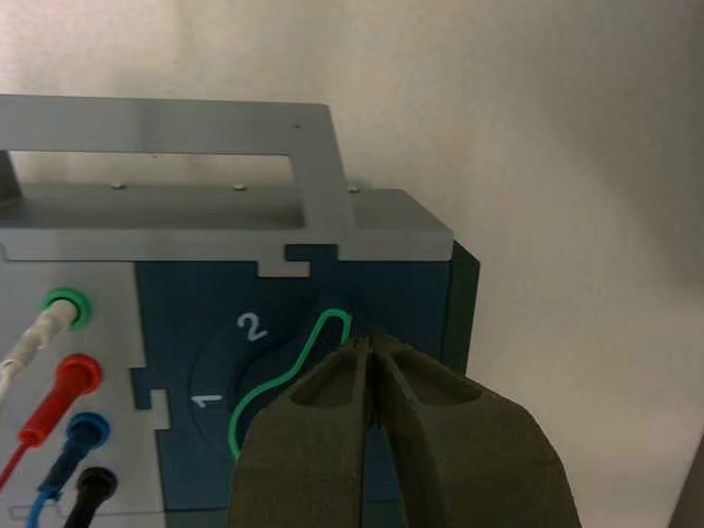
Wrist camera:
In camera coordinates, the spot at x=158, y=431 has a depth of 16.5 cm.
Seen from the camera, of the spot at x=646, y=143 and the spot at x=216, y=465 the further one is the spot at x=646, y=143.
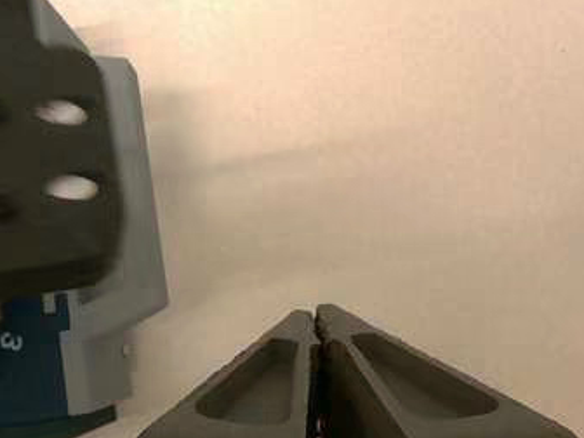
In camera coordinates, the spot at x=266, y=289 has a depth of 41.4 cm.
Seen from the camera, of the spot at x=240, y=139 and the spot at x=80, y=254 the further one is the spot at x=240, y=139.
